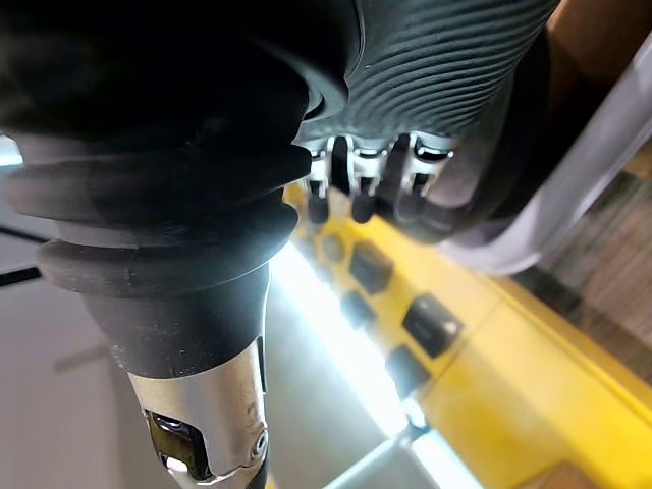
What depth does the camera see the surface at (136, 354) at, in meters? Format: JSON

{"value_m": 0.075}

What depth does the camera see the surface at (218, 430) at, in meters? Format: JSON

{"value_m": 0.090}

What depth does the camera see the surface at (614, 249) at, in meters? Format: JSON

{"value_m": 0.532}

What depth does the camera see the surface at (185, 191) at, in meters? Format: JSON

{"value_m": 0.055}

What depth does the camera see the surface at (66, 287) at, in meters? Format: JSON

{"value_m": 0.065}

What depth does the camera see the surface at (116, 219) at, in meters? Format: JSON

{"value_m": 0.055}

